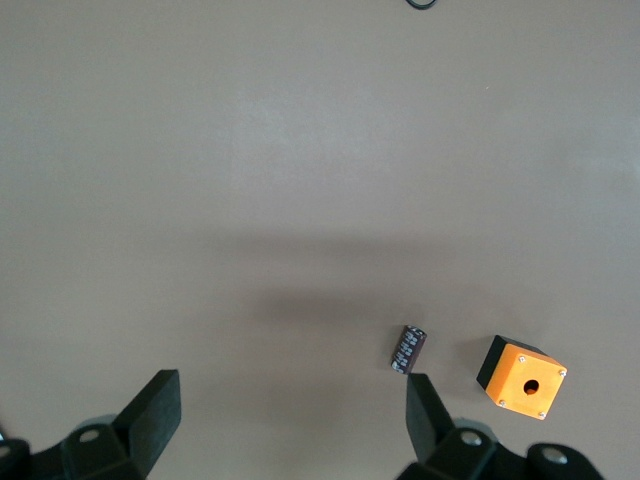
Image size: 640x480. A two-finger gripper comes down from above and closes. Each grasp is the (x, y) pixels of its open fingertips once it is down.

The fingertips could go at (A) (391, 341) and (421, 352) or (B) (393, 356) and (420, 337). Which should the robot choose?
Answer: A

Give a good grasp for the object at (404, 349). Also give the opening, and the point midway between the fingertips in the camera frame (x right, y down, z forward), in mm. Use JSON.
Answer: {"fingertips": [[389, 324], [423, 365]], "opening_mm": 80, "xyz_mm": [119, 147, 545]}

